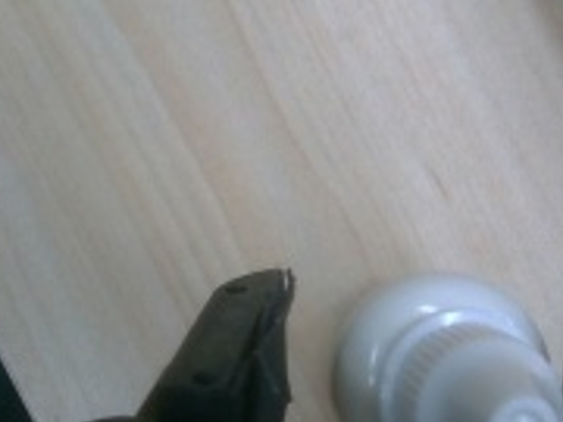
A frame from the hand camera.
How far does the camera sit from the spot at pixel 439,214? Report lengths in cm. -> 14.3 centimeters.
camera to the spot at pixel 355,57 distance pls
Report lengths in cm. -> 14.8 centimeters.
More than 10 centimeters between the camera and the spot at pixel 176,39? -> Yes.
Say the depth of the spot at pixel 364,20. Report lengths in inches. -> 5.9 inches.
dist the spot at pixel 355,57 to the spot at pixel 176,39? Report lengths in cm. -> 3.7 centimeters.
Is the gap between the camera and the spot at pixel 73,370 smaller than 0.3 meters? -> Yes.
